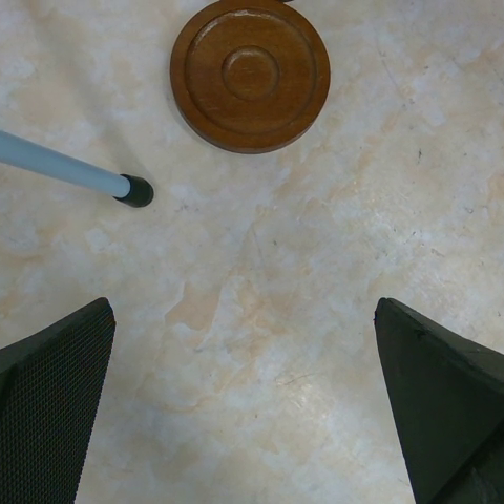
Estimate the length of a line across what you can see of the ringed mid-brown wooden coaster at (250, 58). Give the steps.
Real size ≈ 10.9 cm
Edges: (170, 76), (329, 76)
Apparent size = 329 − 170 = 159 px
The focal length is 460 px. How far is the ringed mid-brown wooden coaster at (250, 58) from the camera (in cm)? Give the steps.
Depth = focal length × real size ÷ apparent size = 460 × 10.9 ÷ 159 = 31.5 cm
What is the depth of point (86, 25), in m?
0.32
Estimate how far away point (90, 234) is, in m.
0.30
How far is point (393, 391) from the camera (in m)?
0.13
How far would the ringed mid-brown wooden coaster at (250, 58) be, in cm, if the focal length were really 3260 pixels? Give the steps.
Depth = focal length × real size ÷ apparent size = 3260 × 10.9 ÷ 159 = 223.5 cm
